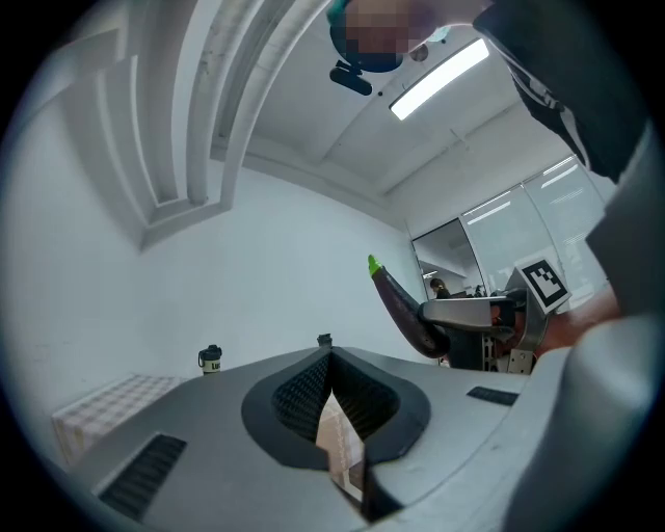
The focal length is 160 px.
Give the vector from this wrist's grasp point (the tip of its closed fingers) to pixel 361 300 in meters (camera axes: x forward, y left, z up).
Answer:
(1.363, -0.262, -0.287)

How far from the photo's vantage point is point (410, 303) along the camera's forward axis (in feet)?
0.52

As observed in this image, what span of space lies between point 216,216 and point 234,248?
0.934ft

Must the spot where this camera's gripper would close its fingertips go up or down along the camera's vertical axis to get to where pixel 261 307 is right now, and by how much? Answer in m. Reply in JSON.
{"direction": "down", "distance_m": 0.211}

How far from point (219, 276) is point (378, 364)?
3.425ft

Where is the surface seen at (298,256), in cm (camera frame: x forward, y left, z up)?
(123.3, 27.4, 7.6)

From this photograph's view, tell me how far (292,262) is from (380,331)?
110.2 cm

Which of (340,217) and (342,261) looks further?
(340,217)

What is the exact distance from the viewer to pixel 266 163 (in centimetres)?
153.4

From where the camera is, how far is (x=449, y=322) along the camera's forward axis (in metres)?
0.12

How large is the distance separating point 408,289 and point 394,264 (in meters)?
0.43

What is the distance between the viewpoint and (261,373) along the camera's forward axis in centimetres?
6.4

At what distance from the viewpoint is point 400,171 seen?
102.22 inches

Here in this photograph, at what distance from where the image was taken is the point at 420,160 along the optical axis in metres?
2.35

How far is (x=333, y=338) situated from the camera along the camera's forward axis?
3.779ft

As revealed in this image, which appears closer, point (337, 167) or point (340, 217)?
point (340, 217)

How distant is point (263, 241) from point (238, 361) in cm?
80.8

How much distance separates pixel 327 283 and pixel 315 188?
127.9 cm

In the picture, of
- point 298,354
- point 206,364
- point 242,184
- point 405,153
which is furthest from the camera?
point 405,153

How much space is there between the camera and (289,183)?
1.47 meters

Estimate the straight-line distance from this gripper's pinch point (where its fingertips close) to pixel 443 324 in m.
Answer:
0.10

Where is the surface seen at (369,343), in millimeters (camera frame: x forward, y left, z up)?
(1343, -337, -722)

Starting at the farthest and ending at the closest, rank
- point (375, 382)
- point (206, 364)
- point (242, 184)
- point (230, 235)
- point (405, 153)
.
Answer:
point (405, 153) → point (242, 184) → point (230, 235) → point (206, 364) → point (375, 382)

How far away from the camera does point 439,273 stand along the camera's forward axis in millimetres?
2650

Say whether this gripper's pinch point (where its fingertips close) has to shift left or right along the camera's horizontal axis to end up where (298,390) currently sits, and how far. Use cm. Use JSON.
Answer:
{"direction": "left", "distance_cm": 2.6}

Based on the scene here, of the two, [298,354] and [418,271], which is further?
[418,271]

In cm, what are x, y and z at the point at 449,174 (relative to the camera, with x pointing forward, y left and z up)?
(223.5, -212.8, 167.8)
